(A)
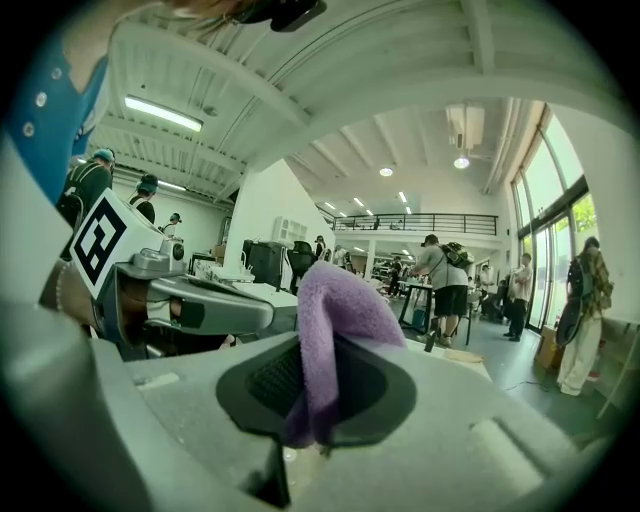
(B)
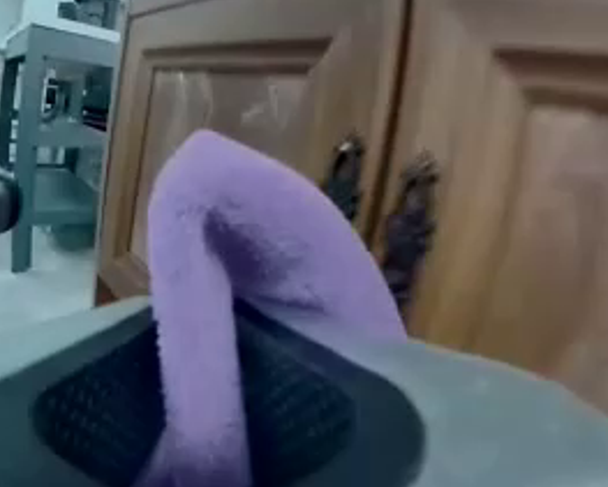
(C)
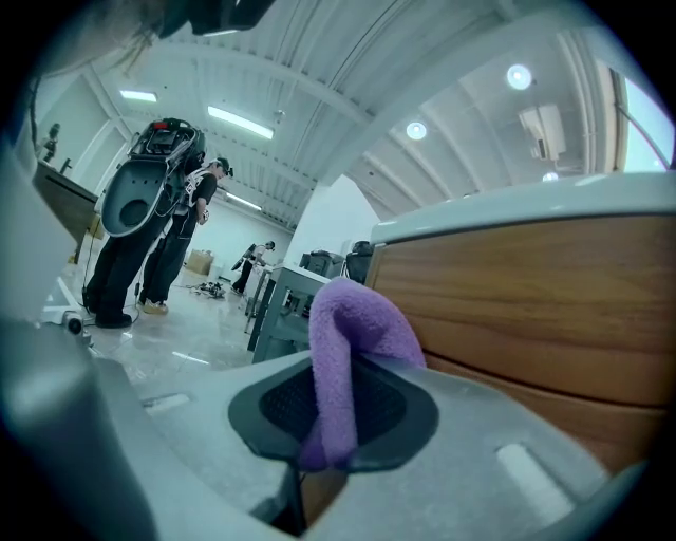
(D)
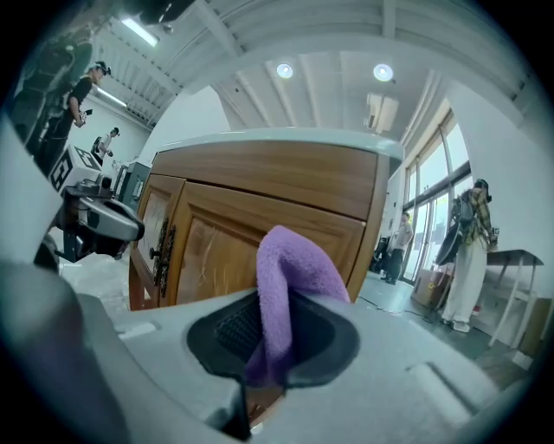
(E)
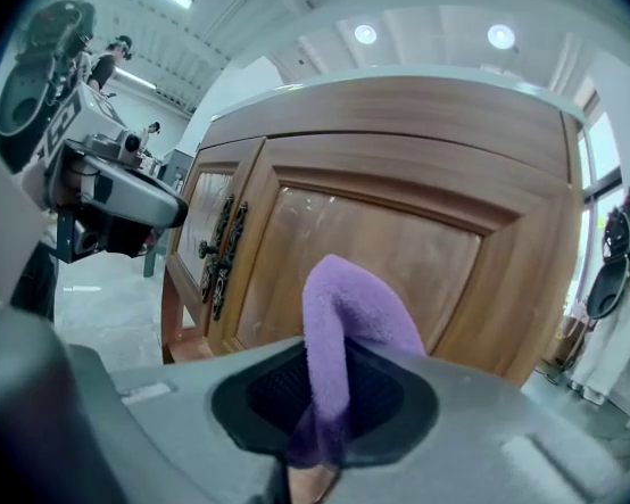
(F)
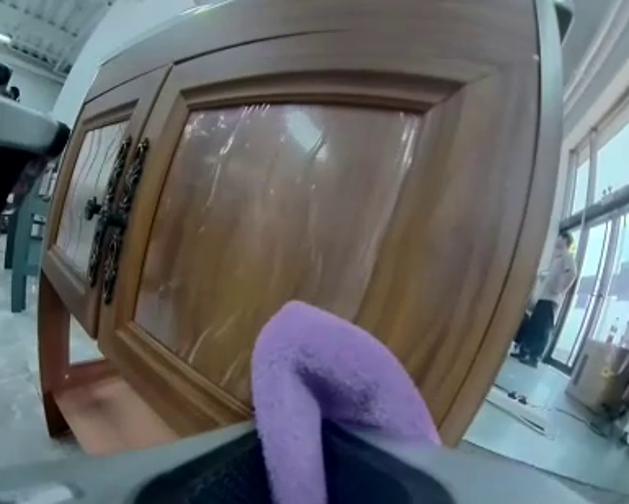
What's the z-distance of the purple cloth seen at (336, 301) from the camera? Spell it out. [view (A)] Nine centimetres
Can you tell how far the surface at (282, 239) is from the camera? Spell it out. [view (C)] Five hundred thirty-one centimetres
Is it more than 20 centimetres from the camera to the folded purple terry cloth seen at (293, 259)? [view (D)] No
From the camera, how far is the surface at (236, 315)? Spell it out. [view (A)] Ten centimetres
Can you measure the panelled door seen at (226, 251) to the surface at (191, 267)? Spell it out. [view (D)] Eight centimetres
